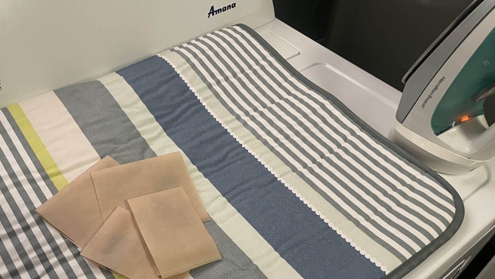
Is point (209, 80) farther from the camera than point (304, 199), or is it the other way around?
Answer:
Point (209, 80)
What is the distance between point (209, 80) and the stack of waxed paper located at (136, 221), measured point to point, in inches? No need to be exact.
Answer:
Roughly 10 in
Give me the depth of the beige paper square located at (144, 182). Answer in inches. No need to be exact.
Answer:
Roughly 29 in
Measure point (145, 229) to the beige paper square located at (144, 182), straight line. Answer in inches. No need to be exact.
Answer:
Roughly 3 in
